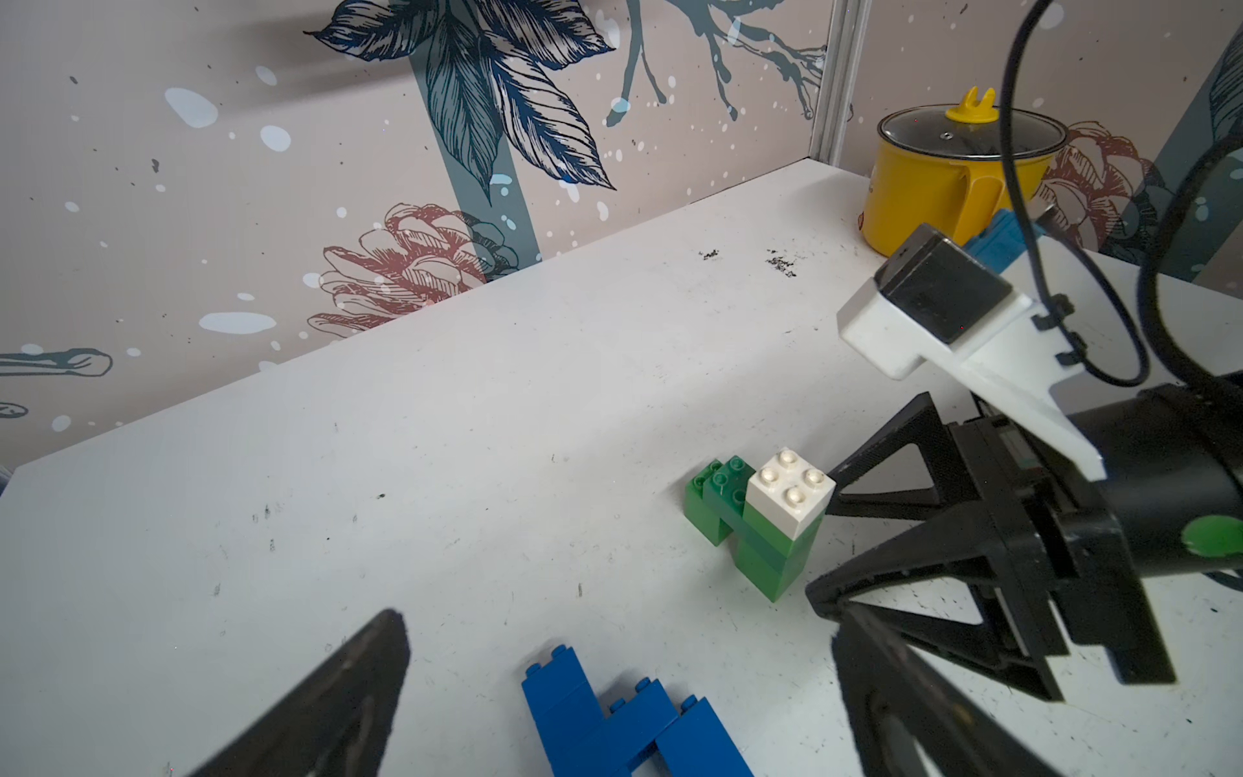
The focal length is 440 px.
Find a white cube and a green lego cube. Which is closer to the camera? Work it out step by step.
White cube: at (787, 487), depth ≈ 22.9 cm
Green lego cube: at (696, 511), depth ≈ 30.8 cm
Depths: 22.9 < 30.8
Answer: white cube
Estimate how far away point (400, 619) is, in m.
0.09
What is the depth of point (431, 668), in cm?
27.4
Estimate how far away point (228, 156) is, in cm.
43.1
